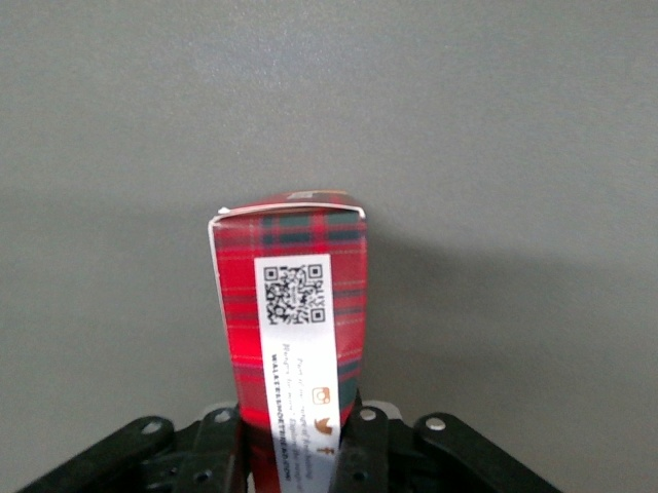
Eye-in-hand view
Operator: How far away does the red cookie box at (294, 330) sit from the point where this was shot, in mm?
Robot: about 104 mm
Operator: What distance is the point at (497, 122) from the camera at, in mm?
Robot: about 190 mm
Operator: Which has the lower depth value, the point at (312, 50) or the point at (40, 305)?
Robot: the point at (312, 50)
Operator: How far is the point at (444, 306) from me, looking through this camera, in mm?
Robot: about 209 mm
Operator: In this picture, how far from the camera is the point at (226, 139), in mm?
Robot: about 196 mm
